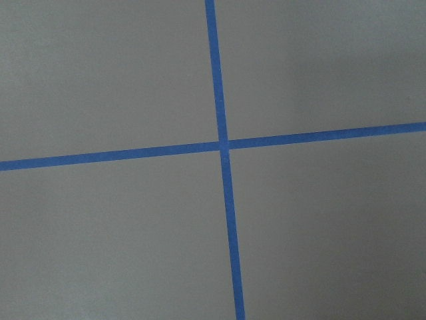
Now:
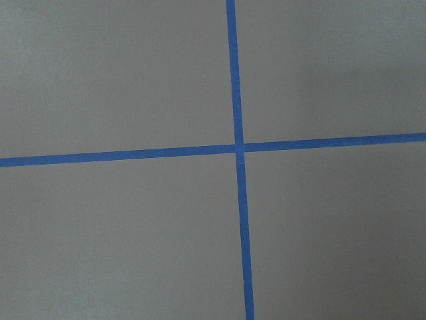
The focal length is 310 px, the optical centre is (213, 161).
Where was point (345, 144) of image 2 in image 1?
[334, 137]
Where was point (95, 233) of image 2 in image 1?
[78, 237]
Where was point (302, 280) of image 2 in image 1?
[293, 279]
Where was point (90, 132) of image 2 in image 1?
[68, 134]
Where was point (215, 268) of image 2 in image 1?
[203, 270]
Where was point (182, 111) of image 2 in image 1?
[163, 108]
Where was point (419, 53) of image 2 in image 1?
[411, 38]
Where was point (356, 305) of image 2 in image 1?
[350, 303]
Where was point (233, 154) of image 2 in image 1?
[218, 151]
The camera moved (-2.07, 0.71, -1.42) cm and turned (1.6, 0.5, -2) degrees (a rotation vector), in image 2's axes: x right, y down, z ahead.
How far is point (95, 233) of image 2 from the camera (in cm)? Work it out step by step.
Same point in image 1: (78, 237)
Lens distortion: small
Corrected for the turn = (78, 237) rotated by (-1.6, -0.5, 2) degrees = (71, 242)
Disparity in x = 71 − 95 = -24 px
Pixels from centre = 71 − 213 = -142 px
Depth = (focal length × move right − pixels from centre × move ahead) ÷ disparity = (310 × (-2.07) − (-142) × (-1.42)) ÷ (-24) = (-641.7 − 201.64) ÷ (-24) = -843.34 ÷ (-24) = 35.1 cm
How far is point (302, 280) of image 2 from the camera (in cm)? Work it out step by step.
Same point in image 1: (293, 279)
Lens distortion: small
Corrected for the turn = (293, 279) rotated by (-1.6, -0.5, 2) degrees = (287, 291)
Disparity in x = 287 − 302 = -15 px
Pixels from centre = 287 − 213 = 74 px
Depth = (focal length × move right − pixels from centre × move ahead) ÷ disparity = (310 × (-2.07) − 74 × (-1.42)) ÷ (-15) = (-641.7 − (-105.08)) ÷ (-15) = -536.62 ÷ (-15) = 35.8 cm
